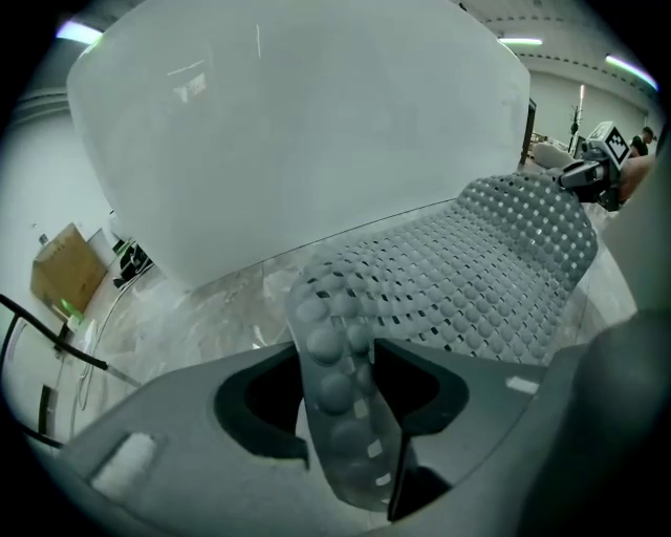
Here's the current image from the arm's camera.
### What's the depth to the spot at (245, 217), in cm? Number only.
24.9

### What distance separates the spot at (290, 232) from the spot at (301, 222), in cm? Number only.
2.8

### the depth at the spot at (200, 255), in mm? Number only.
253

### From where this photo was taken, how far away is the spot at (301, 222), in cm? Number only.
29.6

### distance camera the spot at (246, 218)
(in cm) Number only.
25.1

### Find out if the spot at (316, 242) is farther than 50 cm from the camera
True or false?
false

